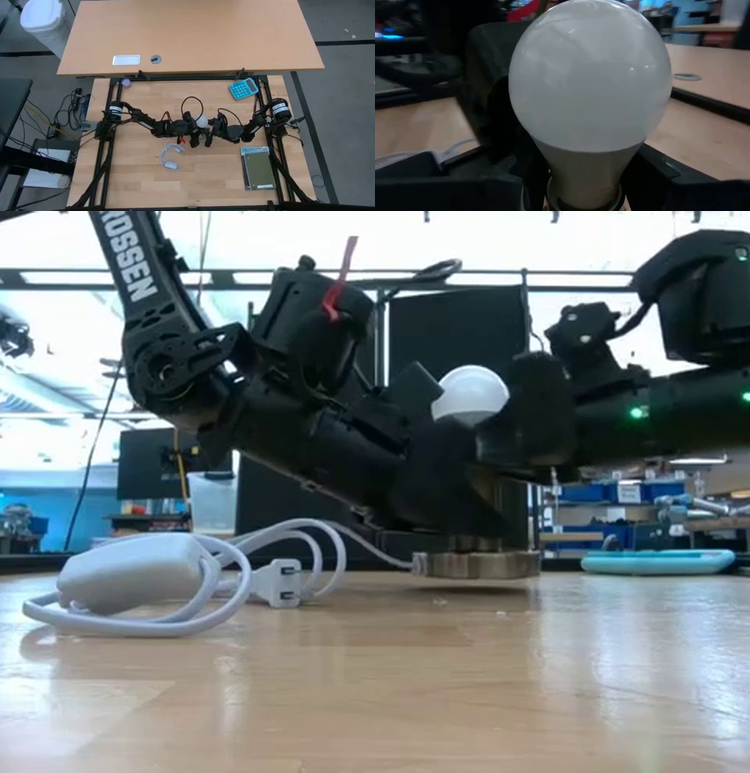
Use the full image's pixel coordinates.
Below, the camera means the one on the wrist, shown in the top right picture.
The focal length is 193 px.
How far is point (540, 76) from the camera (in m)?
0.062
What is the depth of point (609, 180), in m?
0.077
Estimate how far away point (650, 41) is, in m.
0.061
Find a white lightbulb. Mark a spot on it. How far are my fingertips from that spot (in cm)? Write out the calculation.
Where the fingertips would meet: at (583, 139), depth ≈ 10.9 cm
White lightbulb: at (589, 82), depth ≈ 5.8 cm
Ahead = object depth - fingertip depth = 5.8 - 10.9 = -5.1 cm
Right of the fingertips ≈ -0.3 cm
Down from the fingertips ≈ -2.6 cm
Distance = √(ahead² + right² + down²) = √((-5.1)² + (-0.3)² + (-2.6)²) = 5.7 cm
